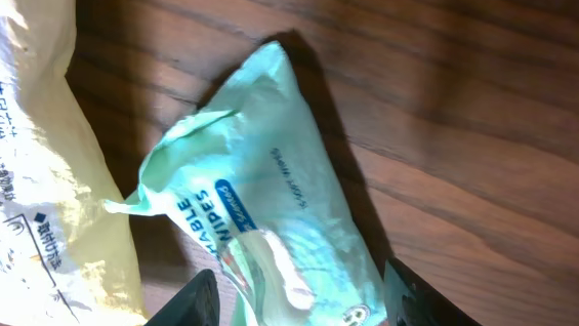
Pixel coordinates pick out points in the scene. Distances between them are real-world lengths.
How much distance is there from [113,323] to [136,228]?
0.04 metres

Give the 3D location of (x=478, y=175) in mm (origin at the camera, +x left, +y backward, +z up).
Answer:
(-69, -120, -5)

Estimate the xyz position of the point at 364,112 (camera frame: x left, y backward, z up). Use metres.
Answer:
(-0.026, -0.114, 0.017)

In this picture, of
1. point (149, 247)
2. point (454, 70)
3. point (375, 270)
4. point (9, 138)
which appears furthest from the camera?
point (149, 247)

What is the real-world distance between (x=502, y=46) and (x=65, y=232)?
5.79 inches

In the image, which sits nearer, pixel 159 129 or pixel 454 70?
pixel 454 70

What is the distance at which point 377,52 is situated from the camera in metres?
0.10

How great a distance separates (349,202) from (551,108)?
74mm

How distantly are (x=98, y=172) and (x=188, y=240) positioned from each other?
2.26 inches

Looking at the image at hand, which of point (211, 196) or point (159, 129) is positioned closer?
point (211, 196)

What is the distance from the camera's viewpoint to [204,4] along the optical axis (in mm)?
104

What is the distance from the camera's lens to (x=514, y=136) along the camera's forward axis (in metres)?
0.11

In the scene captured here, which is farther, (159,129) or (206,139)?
(159,129)

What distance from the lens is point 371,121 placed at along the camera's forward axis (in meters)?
0.12

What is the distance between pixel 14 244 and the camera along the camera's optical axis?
99mm

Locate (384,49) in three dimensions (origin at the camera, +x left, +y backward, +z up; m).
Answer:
(-0.030, -0.104, 0.035)

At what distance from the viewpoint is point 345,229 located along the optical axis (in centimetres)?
11.5

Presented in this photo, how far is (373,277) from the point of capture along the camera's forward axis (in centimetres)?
12.3

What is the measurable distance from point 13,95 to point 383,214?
123mm

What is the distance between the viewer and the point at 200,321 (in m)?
0.07

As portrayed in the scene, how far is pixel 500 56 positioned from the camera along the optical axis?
10.0 centimetres

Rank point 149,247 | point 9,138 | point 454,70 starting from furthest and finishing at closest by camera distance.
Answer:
point 149,247, point 454,70, point 9,138

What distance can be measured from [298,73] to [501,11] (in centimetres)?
6.1
